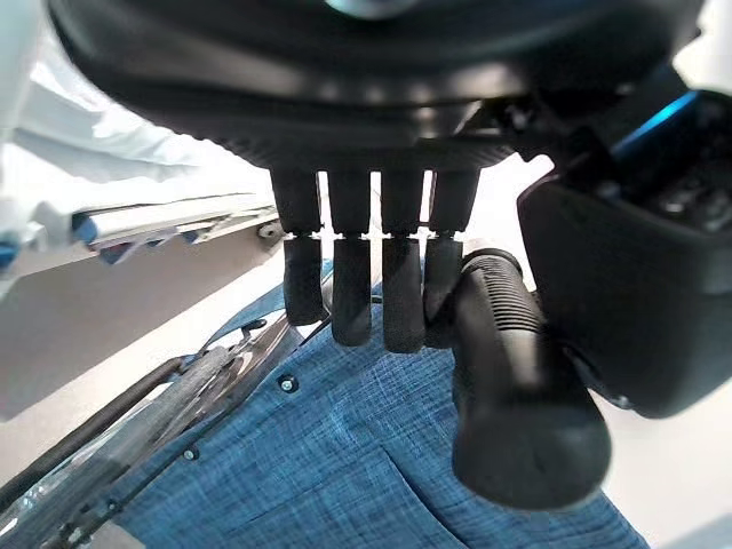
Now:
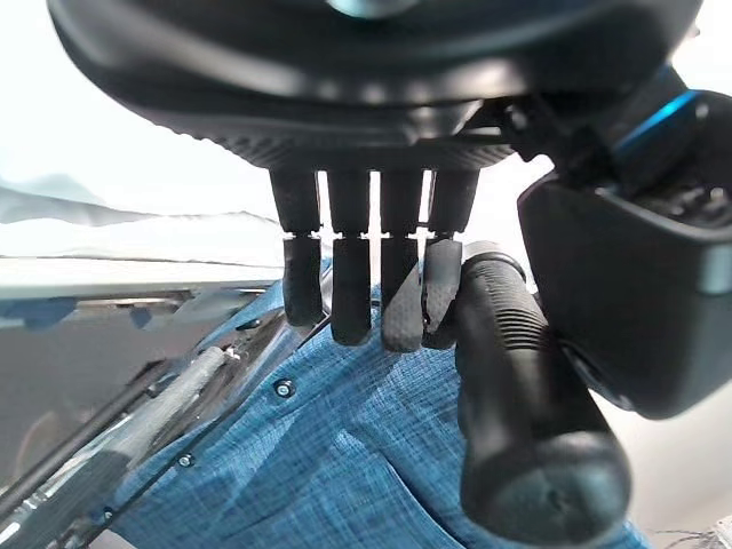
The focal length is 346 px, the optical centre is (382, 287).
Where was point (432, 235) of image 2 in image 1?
moved
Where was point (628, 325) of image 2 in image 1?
on the gripper
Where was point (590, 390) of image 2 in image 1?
on the gripper
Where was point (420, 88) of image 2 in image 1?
on the gripper
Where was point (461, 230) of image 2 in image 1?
on the gripper
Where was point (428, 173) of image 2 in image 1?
on the gripper
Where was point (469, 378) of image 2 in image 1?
on the gripper
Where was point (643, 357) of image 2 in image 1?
on the gripper
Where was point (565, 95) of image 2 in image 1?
on the gripper
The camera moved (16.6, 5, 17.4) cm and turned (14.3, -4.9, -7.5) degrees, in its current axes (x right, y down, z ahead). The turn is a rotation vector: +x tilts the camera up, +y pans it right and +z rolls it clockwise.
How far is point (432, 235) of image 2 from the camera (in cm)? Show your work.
Match in image 1: it moved, so can't triangulate
Depth ≈ 12.2 cm
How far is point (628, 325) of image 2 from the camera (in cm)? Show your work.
Match in image 1: it moves with the camera, so can't triangulate
Depth ≈ 5.8 cm
